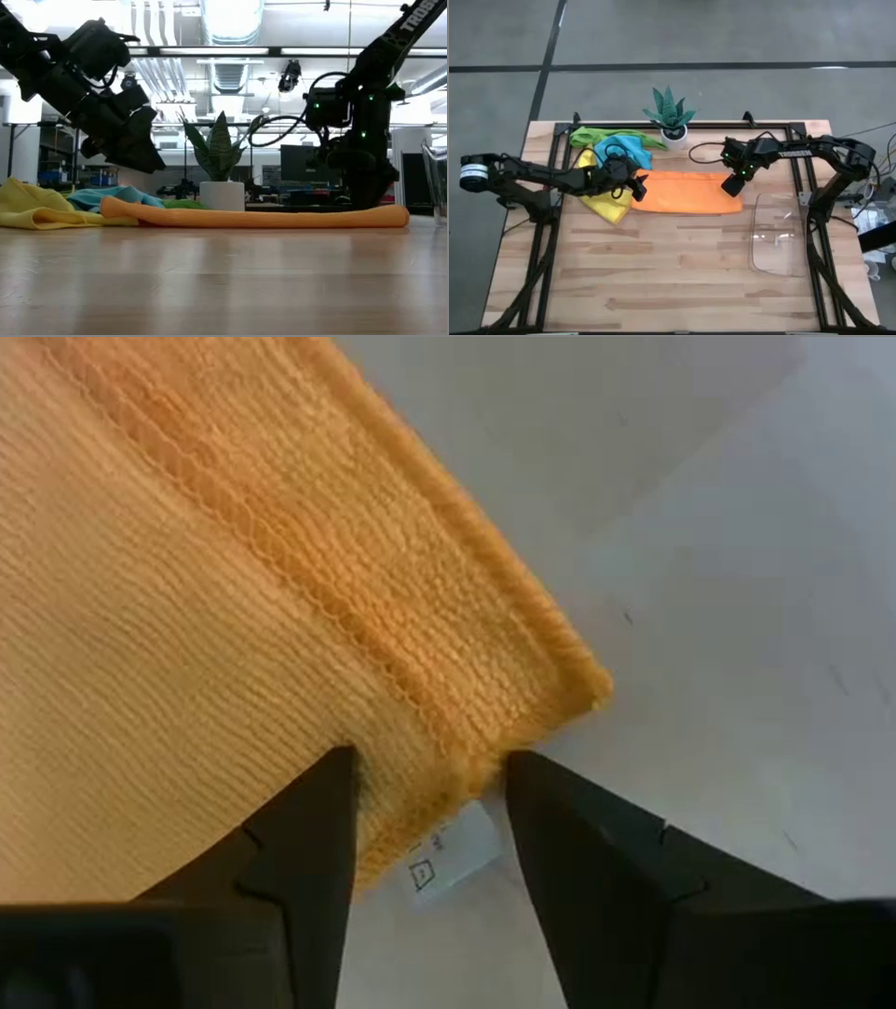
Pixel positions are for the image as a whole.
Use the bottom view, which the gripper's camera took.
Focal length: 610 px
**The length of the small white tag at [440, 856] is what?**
2.1 centimeters

